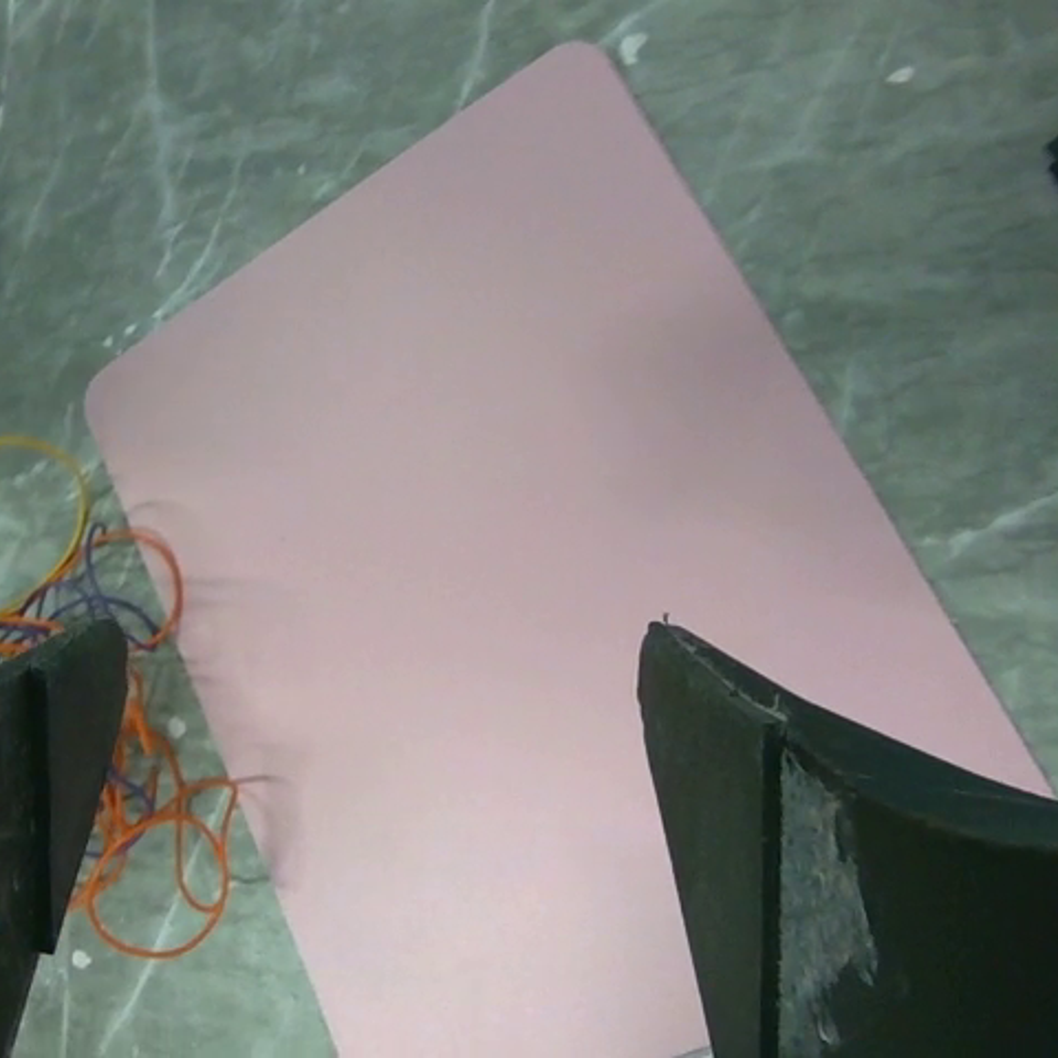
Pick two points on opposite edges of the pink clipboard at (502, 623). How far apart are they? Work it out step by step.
True size ≈ 20.9 cm
Edges: (254, 775), (828, 425)
Size in the image = √((828 - 254)² + (775 - 425)²) = 672 px
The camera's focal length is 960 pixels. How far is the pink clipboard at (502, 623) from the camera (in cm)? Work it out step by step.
Depth = focal length × true size / size in the image = 960 × 20.9 / 672 = 29.9 cm
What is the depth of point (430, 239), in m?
0.308
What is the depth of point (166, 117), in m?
0.357
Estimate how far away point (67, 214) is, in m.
0.373
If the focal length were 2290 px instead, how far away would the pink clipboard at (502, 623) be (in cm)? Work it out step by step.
Depth = focal length × true size / size in the image = 2290 × 20.9 / 672 = 71.2 cm
